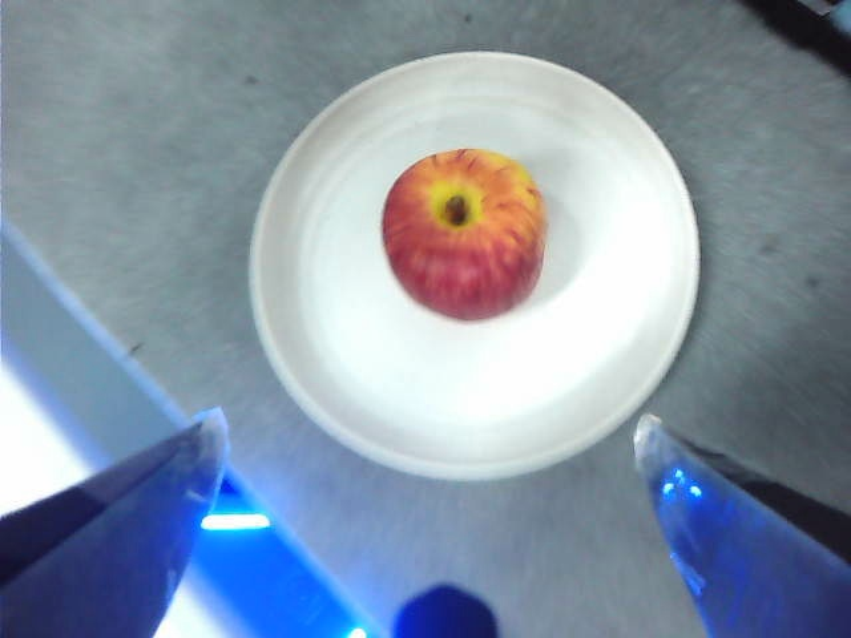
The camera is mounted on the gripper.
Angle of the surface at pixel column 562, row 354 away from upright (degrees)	85
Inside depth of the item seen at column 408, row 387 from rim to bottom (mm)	19
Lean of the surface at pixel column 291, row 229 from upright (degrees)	66
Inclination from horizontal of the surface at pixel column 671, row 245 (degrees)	36
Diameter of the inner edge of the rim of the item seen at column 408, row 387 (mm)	190
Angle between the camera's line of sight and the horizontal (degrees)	77
